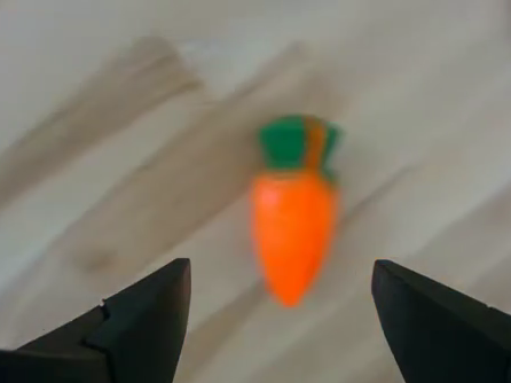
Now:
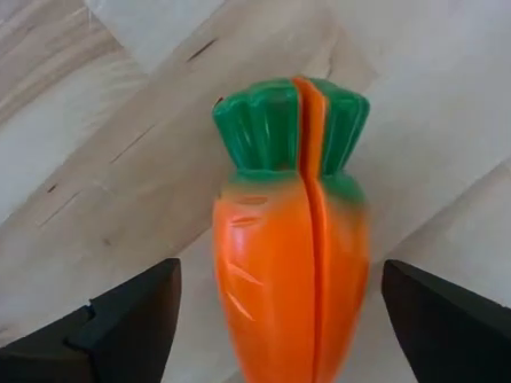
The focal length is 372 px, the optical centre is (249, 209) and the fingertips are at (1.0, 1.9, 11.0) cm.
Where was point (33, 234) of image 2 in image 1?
[133, 194]
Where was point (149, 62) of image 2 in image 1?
[217, 95]
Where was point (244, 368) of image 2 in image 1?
[267, 275]
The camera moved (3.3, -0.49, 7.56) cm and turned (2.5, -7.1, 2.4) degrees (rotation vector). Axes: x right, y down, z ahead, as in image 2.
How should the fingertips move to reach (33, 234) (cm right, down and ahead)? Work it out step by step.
Same point in image 1: (133, 194)
Lens distortion: small
Corrected for the turn = (133, 194) rotated by (-2.5, 7.1, -2.4) degrees = (182, 214)
Disparity in x = 182 − 33 = 149 px
Pixels from centre = 182 − 249 = -67 px
Depth = (focal length × move right − pixels from centre × move ahead) / disparity = (372 × 3.3 − (-67) × 7.56) / 149 = (1227.6 − (-506.52)) / 149 = 1734.12 / 149 = 11.6 cm
Right of the camera = (x − centre x) × depth / focal length = (33 − 249) × 11.6 / 372 = -6.7 cm
Down from the camera = (y − centre y) × depth / focal length = (234 − 209) × 11.6 / 372 = 0.8 cm
From the fingertips = (right, down, depth) − fingertips = (-6.7, 0.8, 11.6) − (1.0, 1.9, 11.0) = (-7.7, -1.1, 0.6) cm
Would closing now pinch that exact spot? no
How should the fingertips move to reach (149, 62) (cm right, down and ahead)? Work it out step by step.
Same point in image 1: (217, 95)
Lens distortion: small
Corrected for the turn = (217, 95) rotated by (-2.5, 7.1, -2.4) degrees = (259, 113)
Disparity in x = 259 − 149 = 110 px
Pixels from centre = 259 − 249 = 10 px
Depth = (focal length × move right − pixels from centre × move ahead) / disparity = (372 × 3.3 − 10 × 7.56) / 110 = (1227.6 − 75.6) / 110 = 1152 / 110 = 10.5 cm
Right of the camera = (x − centre x) × depth / focal length = (149 − 249) × 10.5 / 372 = -2.8 cm
Down from the camera = (y − centre y) × depth / focal length = (62 − 209) × 10.5 / 372 = -4.1 cm
From the fingertips = (right, down, depth) − fingertips = (-2.8, -4.1, 10.5) − (1.0, 1.9, 11.0) = (-3.8, -6.0, -0.5) cm
Would closing now pinch that exact spot? no
